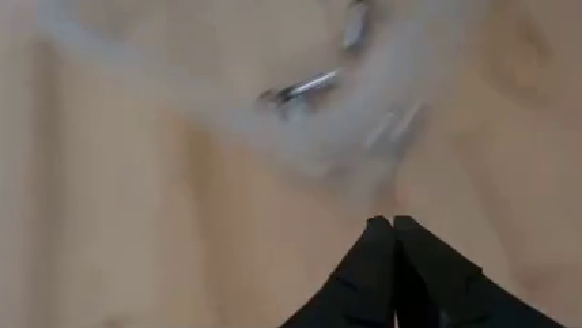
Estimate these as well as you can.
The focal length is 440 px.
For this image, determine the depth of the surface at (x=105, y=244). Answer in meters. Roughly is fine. I'd say 0.34 m.
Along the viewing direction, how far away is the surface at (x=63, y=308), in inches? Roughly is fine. Close to 13 in.
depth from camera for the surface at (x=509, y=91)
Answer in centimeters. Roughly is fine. Its depth is about 29 cm.
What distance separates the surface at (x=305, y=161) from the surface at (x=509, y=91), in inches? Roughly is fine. I get 6 in.
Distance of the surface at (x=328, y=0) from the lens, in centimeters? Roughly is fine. The camera is 37 cm from the surface at (x=328, y=0).
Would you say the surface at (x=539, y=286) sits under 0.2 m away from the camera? No.
